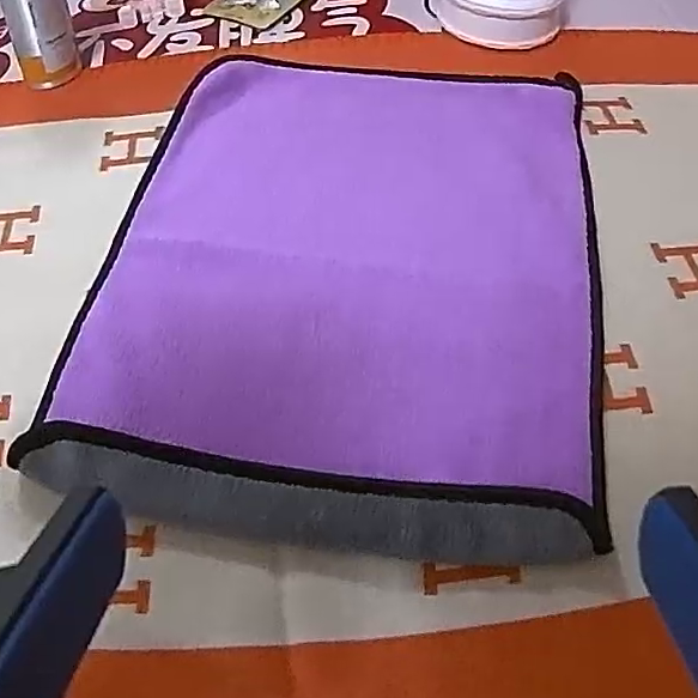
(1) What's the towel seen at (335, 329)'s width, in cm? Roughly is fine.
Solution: approx. 29 centimetres
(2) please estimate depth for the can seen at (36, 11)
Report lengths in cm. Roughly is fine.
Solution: approx. 49 centimetres
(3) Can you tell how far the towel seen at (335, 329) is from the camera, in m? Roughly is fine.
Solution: approx. 0.39 metres
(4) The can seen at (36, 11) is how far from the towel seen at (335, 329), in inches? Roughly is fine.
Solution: approx. 14 inches
